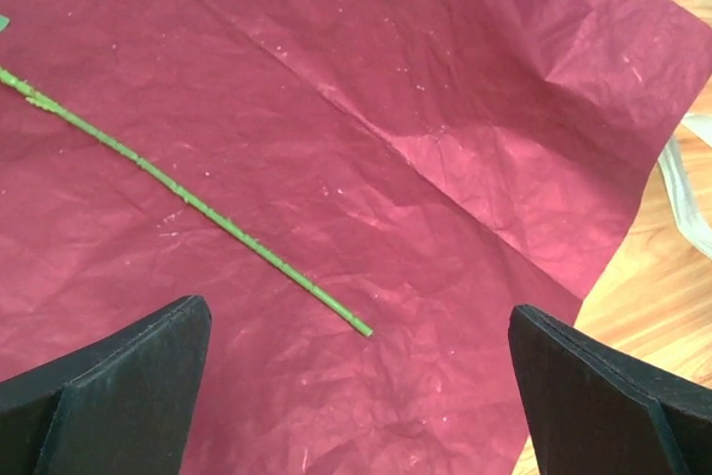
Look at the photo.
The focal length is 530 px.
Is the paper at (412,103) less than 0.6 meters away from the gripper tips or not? Yes.
